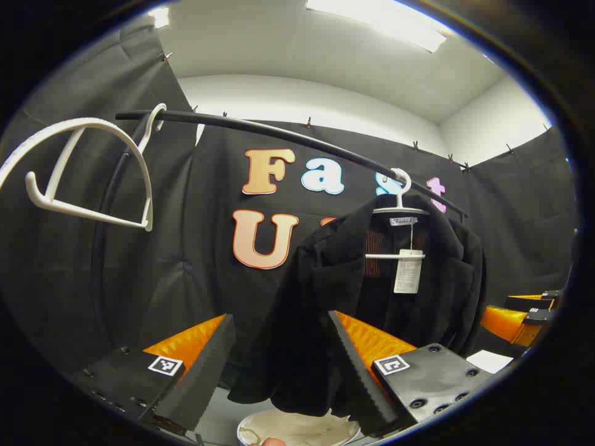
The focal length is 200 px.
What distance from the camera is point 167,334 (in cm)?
66.7

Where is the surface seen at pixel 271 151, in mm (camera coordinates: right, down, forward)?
(-141, -455, 1035)

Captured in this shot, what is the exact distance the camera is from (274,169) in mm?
1018

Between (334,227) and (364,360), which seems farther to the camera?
(334,227)

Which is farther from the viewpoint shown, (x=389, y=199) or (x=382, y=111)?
(x=382, y=111)

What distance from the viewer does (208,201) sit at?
3.225 feet

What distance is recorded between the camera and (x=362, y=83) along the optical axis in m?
1.655

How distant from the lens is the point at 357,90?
1794 millimetres

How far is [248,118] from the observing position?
1134 mm

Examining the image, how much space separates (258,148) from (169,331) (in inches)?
48.03

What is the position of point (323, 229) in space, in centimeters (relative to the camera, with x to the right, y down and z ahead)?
(5.0, 1.4, 37.8)

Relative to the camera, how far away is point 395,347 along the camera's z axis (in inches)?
3.16

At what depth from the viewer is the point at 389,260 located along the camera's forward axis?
13.24 inches

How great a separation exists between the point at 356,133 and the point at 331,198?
585mm

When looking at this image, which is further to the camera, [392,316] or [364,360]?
[392,316]

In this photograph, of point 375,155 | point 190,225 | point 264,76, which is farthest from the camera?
point 264,76

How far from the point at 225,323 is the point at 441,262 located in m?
0.326

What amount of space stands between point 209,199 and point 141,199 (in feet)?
1.328

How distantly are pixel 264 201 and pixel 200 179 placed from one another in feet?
1.300

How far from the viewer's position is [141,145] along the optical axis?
6.65 inches

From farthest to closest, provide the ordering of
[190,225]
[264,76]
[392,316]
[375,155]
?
[264,76] → [375,155] → [190,225] → [392,316]

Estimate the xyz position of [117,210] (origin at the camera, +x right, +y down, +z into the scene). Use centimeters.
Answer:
(-62.5, -5.2, 47.8)

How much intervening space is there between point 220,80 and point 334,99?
127.6 centimetres
